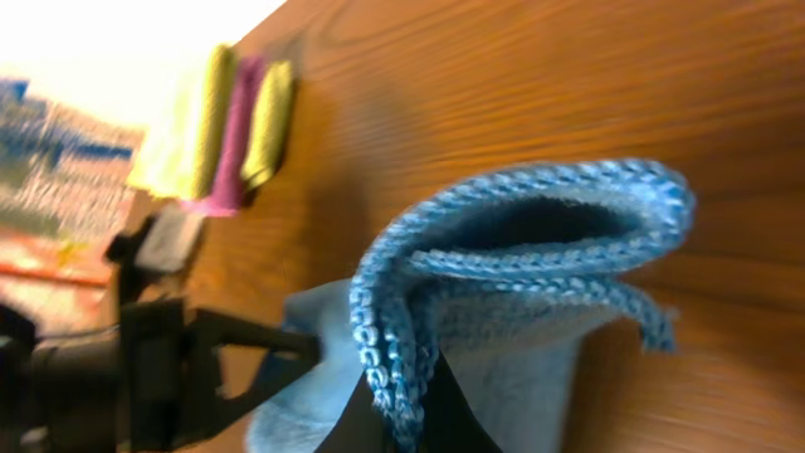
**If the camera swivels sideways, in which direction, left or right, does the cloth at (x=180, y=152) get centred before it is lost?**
Left.

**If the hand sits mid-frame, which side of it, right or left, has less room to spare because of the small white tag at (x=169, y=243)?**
Left.

